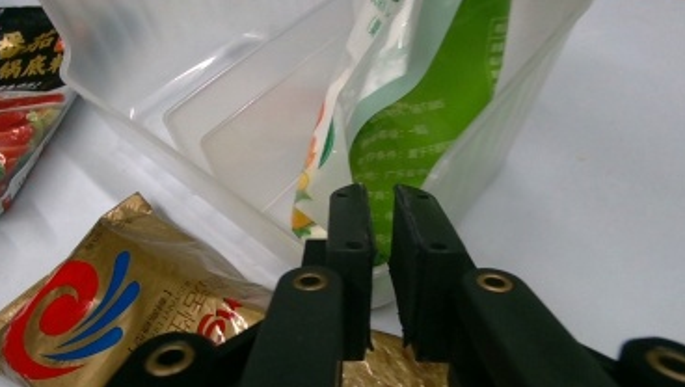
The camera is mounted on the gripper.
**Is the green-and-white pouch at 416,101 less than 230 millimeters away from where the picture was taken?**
yes

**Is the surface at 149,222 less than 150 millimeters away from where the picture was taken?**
no

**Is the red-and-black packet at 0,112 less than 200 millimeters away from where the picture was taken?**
no

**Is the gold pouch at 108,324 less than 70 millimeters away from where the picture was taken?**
no

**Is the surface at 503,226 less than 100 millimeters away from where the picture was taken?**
no

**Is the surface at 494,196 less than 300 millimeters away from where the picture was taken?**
yes

